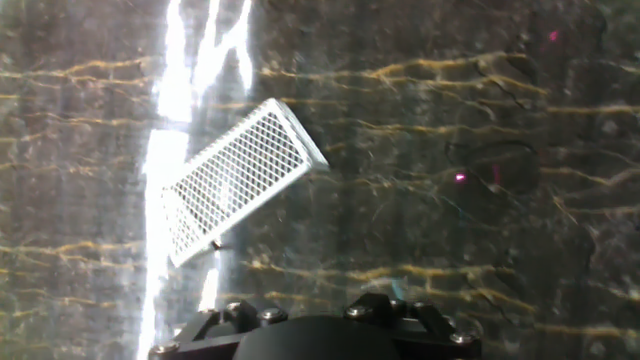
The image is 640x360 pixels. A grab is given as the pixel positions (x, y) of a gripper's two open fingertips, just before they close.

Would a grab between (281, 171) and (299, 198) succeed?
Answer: Yes

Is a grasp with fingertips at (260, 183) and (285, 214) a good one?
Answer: Yes

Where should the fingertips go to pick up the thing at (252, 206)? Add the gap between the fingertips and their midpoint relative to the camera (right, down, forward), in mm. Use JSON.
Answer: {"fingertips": [[244, 194], [266, 228]], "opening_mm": 28, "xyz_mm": [-47, 25, 312]}

